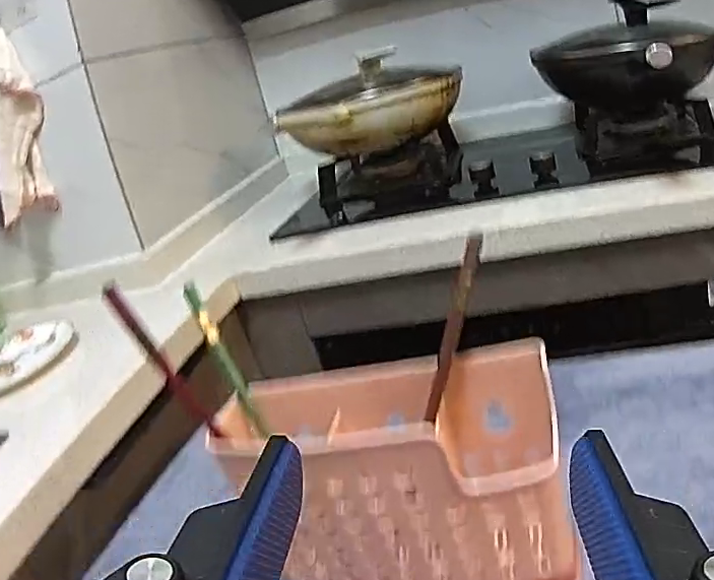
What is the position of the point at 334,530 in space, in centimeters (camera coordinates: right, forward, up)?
(-1.5, 33.2, -13.3)

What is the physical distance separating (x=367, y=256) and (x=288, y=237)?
189mm

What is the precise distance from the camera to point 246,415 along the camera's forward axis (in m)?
0.373

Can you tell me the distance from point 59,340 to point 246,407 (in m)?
0.544

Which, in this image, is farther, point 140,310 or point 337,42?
point 337,42

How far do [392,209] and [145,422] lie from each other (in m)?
0.481

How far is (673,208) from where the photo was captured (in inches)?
27.26

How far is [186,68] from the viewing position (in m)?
1.090

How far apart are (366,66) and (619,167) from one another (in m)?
0.424

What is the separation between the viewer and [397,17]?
123.1cm

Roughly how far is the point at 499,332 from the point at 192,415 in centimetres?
41.9

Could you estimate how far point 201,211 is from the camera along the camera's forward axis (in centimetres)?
108.6

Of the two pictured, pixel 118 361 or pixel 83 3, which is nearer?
pixel 118 361

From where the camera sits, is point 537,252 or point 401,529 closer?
point 401,529

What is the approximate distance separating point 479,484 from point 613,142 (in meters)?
0.801

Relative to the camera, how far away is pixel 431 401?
1.088 ft

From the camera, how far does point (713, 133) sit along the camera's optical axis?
84.0 centimetres

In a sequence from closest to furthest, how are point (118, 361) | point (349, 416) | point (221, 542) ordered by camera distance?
point (221, 542) → point (349, 416) → point (118, 361)

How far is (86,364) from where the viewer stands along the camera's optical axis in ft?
2.367

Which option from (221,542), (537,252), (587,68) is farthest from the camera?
(587,68)

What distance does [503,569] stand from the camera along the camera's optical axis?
1.046 ft

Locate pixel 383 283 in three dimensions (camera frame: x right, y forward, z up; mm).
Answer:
(35, 845, 8)

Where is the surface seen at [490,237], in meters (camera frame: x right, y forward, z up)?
(0.165, 0.769, 0.066)
